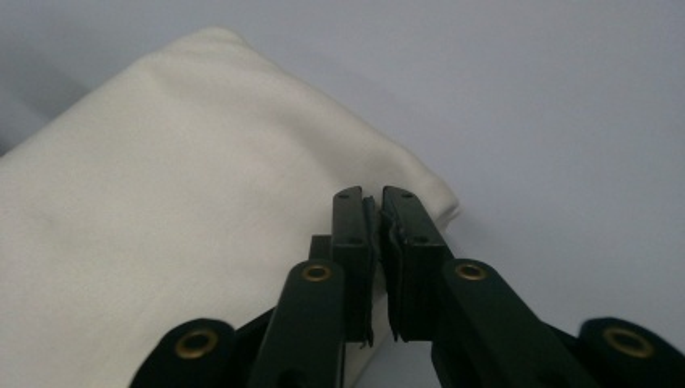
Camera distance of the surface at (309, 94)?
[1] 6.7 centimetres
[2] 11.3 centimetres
[2]
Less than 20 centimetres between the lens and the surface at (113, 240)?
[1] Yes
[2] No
[1]
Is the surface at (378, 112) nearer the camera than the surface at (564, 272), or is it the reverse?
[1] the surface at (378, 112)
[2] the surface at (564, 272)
[2]
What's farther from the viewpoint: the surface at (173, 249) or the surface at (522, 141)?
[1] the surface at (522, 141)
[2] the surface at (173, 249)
[1]
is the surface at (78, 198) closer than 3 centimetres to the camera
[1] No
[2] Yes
[1]
